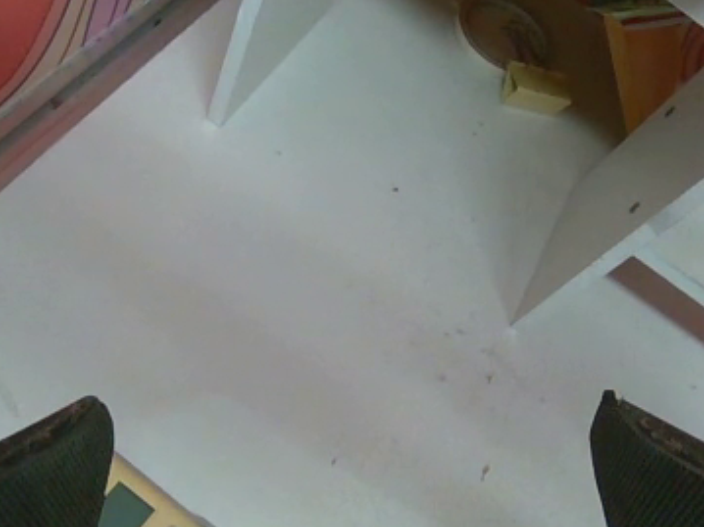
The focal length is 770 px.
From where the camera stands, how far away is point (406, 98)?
591 millimetres

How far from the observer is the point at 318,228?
1.657 feet

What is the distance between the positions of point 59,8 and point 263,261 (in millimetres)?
213

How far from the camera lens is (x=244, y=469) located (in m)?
0.41

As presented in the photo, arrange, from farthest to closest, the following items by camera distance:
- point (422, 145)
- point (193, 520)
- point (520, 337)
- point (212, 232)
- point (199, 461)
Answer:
1. point (422, 145)
2. point (520, 337)
3. point (212, 232)
4. point (199, 461)
5. point (193, 520)

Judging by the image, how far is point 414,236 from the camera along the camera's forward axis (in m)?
0.53

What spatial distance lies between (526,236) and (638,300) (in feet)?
0.33

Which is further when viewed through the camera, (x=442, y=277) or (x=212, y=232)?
(x=442, y=277)

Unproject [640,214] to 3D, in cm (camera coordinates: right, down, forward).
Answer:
(15.8, -2.6, 42.2)

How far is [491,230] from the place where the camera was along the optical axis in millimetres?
558

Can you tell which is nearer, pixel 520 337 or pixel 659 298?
pixel 520 337

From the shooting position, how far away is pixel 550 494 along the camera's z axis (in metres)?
0.47

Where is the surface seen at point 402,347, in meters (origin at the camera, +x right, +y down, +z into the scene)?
(0.032, 0.054, 0.484)

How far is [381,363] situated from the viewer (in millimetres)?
473

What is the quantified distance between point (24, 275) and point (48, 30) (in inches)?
7.17

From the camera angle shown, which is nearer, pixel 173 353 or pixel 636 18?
pixel 173 353

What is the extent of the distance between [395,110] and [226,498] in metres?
0.31

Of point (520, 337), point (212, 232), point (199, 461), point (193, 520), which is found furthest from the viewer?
point (520, 337)

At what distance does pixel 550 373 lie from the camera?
51.5 centimetres

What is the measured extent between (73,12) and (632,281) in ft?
1.45

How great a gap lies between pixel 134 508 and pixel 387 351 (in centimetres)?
18.1

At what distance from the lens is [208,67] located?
537mm

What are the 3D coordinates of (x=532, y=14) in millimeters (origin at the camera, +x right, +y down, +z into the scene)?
(160, -219, 695)
